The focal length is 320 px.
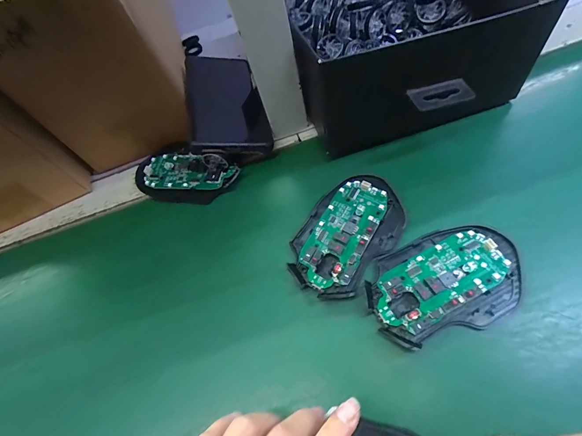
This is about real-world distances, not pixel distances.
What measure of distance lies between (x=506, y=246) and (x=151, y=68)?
392mm

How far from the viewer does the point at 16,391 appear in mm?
546

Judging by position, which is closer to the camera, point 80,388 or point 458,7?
point 458,7

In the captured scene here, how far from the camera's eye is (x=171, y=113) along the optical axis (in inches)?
18.41

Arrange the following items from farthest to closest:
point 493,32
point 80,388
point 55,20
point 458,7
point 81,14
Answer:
point 80,388
point 458,7
point 493,32
point 81,14
point 55,20

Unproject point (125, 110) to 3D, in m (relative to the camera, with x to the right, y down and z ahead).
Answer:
(-0.194, -0.125, 0.377)

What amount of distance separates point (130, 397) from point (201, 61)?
2.169ft

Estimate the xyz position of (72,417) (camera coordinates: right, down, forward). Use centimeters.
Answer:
(-41.3, 37.8, 61.2)

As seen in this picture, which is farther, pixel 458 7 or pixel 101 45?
pixel 458 7

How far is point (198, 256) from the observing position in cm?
49.9

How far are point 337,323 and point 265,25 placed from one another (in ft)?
0.771

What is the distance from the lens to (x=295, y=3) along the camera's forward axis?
12.60 inches

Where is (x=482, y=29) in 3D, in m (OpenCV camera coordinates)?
(0.155, -0.153, 0.261)

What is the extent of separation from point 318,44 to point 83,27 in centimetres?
19.6

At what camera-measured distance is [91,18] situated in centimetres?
23.6

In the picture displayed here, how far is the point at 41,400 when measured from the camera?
1.886 ft

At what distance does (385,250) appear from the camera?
0.261 m

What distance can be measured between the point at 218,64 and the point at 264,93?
4.89 inches

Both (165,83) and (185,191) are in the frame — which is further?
(165,83)

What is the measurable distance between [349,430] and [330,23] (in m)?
0.335

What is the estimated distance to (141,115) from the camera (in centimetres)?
41.0

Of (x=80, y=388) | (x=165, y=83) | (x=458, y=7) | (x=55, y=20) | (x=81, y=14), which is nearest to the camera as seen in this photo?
(x=55, y=20)

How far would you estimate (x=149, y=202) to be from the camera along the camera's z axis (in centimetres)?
35.5
